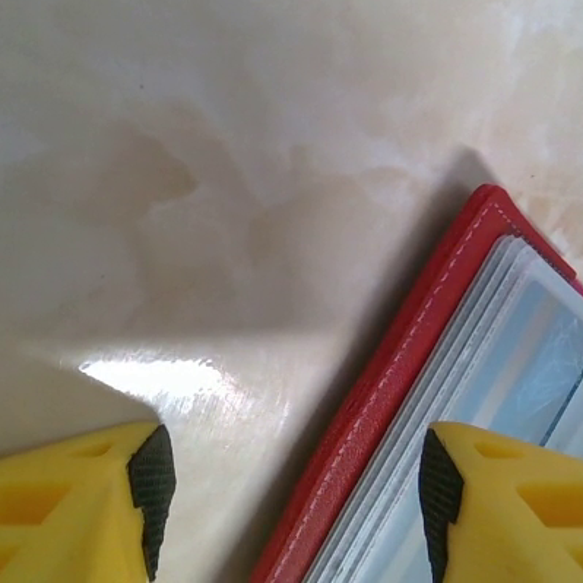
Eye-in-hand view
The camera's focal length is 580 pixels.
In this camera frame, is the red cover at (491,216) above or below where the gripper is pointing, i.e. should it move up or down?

It has to go up to point at the red cover.

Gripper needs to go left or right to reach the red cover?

Right!

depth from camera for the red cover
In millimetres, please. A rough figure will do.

Roughly 112 mm.

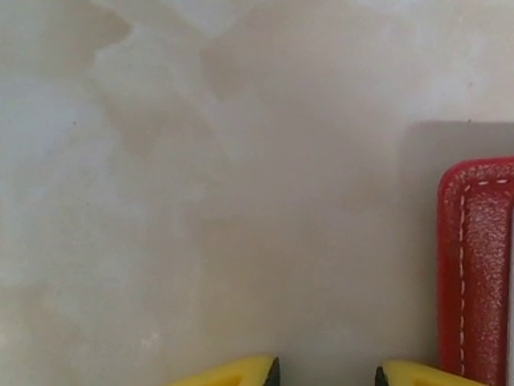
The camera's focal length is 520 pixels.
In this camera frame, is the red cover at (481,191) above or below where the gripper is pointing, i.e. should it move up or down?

It has to go up to point at the red cover.

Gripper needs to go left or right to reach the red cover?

Right!

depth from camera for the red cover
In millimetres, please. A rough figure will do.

Roughly 84 mm.

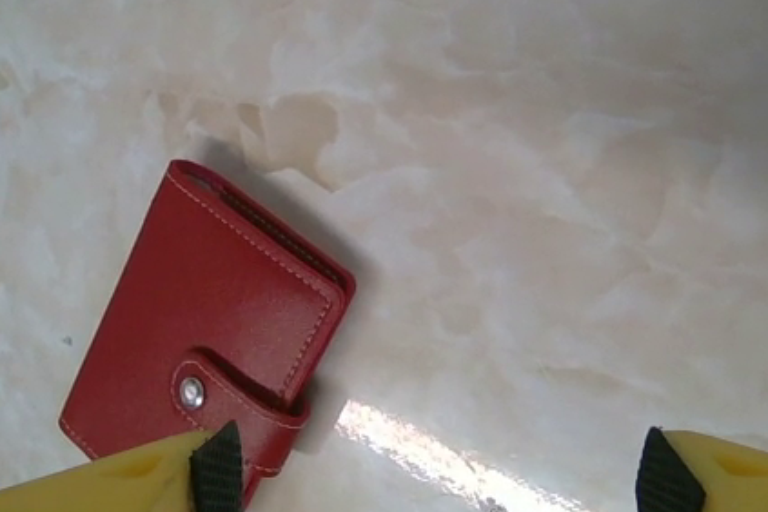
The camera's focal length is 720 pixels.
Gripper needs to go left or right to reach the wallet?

Left!

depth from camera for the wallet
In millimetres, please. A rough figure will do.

Roughly 213 mm.

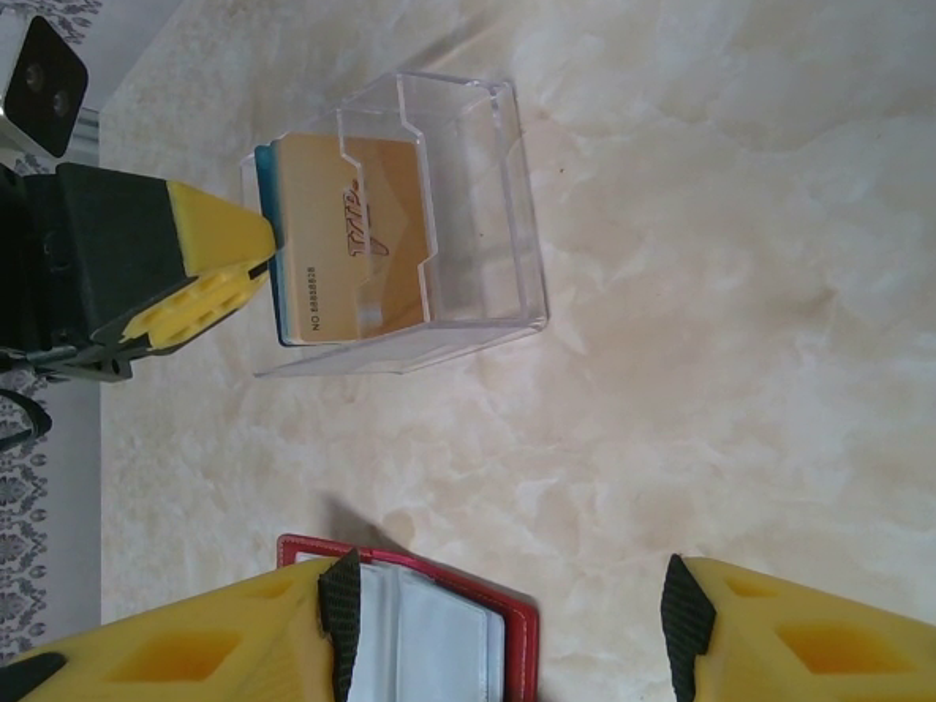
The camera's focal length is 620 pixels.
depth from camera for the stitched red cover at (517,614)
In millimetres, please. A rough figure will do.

Roughly 242 mm.

